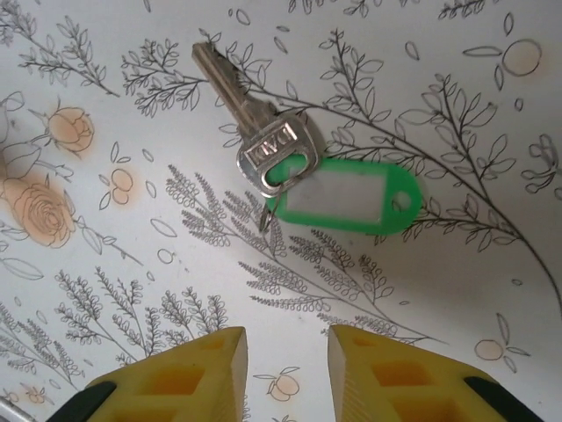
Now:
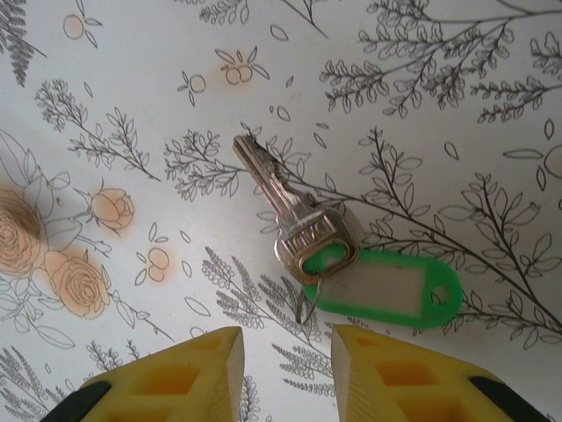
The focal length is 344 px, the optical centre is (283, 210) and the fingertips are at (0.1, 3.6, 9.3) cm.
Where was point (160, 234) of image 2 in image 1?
[122, 154]
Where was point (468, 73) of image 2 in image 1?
out of view
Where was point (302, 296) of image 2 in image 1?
[266, 210]
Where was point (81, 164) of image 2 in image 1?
[34, 82]
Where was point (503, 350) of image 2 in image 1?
[459, 254]
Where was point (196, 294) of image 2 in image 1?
[161, 214]
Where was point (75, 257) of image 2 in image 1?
[36, 183]
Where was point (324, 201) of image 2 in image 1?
[286, 110]
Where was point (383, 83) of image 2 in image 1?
out of view
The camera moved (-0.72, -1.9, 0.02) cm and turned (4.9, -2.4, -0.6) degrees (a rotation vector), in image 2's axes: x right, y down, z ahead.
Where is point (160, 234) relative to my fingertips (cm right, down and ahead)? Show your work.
Match in image 1: (122, 154)
Lens distortion: small
Without the rotation = (122, 154) rotated by (-4.9, 2.4, 0.6) degrees = (141, 183)
Parallax in y = 183 - 234 = -51 px
Pixels from centre = 183 - 210 = -27 px
Depth = (focal length * move down - pixels from centre * move ahead) / parallax = (344 * (-1.9) - (-27) * 0.02) / (-51) = (-653.6 - (-0.54)) / (-51) = -653.06 / (-51) = 12.8 cm
Right of the camera = (x - centre x) * depth / focal length = (160 - 283) * 12.8 / 344 = -4.6 cm
Down from the camera = (y - centre y) * depth / focal length = (234 - 210) * 12.8 / 344 = 0.9 cm
Offset = (right, down, depth) - fingertips = (-4.6, 0.9, 12.8) - (0.1, 3.6, 9.3) = (-4.7, -2.7, 3.5) cm
Between the fingers? no
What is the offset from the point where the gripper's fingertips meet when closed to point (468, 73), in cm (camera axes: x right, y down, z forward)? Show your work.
Match in image 1: out of view, so can't triangulate
Depth: about 9.2 cm
Right of the camera = (x - centre x) * depth / focal length = (468 - 283) * 9.2 / 344 = 4.9 cm
Down from the camera = (y - centre y) * depth / focal length = (73 - 210) * 9.2 / 344 = -3.7 cm
Offset = (right, down, depth) - fingertips = (4.9, -3.7, 9.2) - (0.1, 3.6, 9.3) = (4.8, -7.3, -0.1) cm
Between the fingers? no
